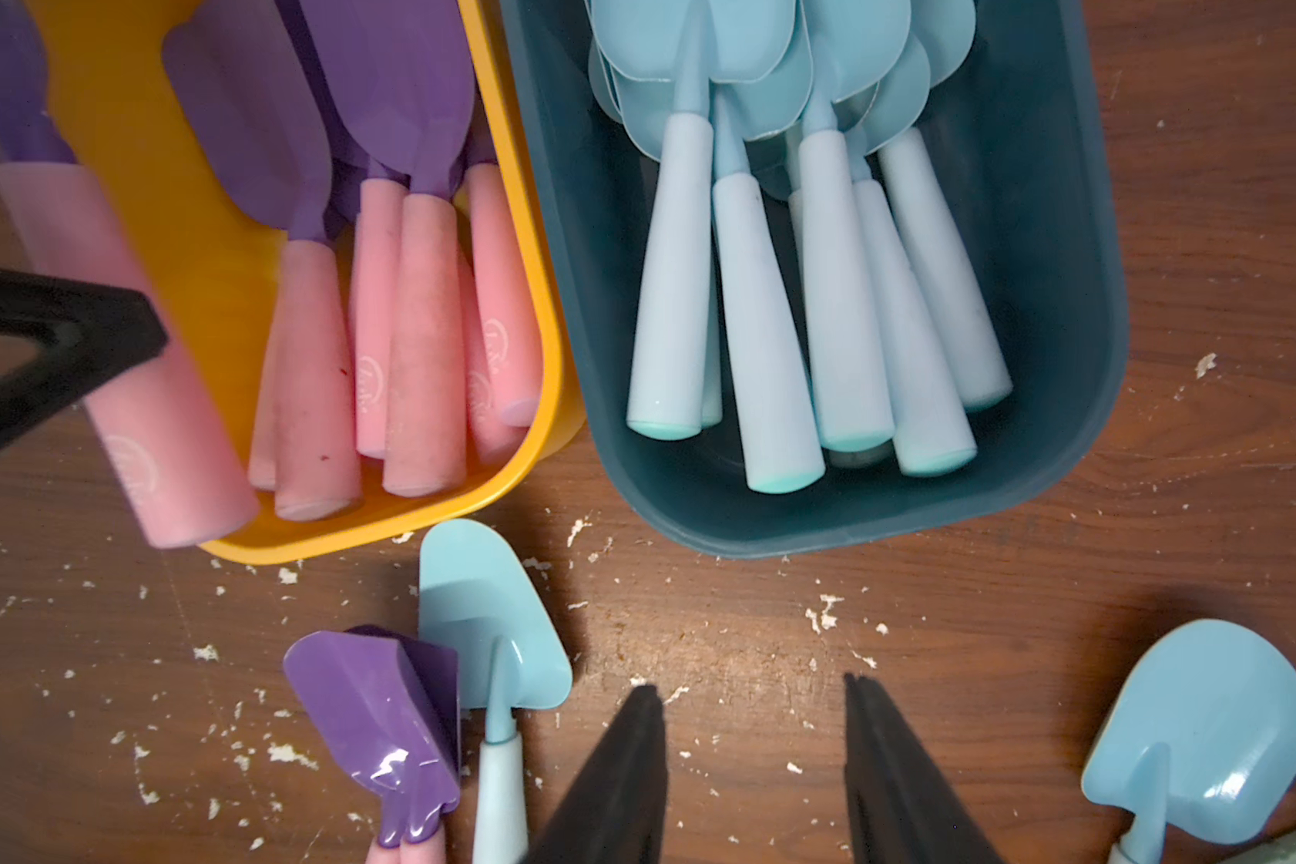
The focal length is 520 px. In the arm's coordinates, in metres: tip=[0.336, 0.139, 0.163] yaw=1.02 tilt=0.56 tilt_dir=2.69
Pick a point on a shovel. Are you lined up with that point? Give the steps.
Shovel: pixel (484, 616)
Going straight down, the gripper lands at: (743, 567)
Offset right in the picture ≈ -0.122 m
Offset up in the picture ≈ -0.023 m
Picture right, in the arm's axes = (cos(yaw), sin(yaw)) = (cos(1.02), sin(1.02)) = (0.523, 0.852)
Picture up, in the arm's axes = (-sin(yaw), cos(yaw)) = (-0.852, 0.523)
Move = offset right * picture right + offset up * picture up = -0.122 * (0.523, 0.852) + (-0.023) * (-0.852, 0.523) = (-0.044, -0.116) m
Goal = tip + move = (0.336, 0.139) + (-0.044, -0.116) = (0.292, 0.023) m
Length of the move = sqrt((-0.044)^2 + (-0.116)^2) = 0.124 m
Lined up (within 0.02 m)? 0.124 >= 0.02, so no
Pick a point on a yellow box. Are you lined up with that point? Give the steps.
Yellow box: pixel (109, 3)
Going straight down, the gripper lands at: (743, 567)
Offset right in the picture ≈ -0.250 m
Offset up in the picture ≈ 0.210 m
Picture right, in the arm's axes = (cos(yaw), sin(yaw)) = (cos(1.02), sin(1.02)) = (0.523, 0.852)
Picture up, in the arm's axes = (-sin(yaw), cos(yaw)) = (-0.852, 0.523)
Move = offset right * picture right + offset up * picture up = -0.250 * (0.523, 0.852) + 0.210 * (-0.852, 0.523) = (-0.310, -0.103) m
Goal = tip + move = (0.336, 0.139) + (-0.310, -0.103) = (0.026, 0.036) m
Length of the move = sqrt((-0.310)^2 + (-0.103)^2) = 0.327 m
Lined up (within 0.02 m)? 0.327 >= 0.02, so no
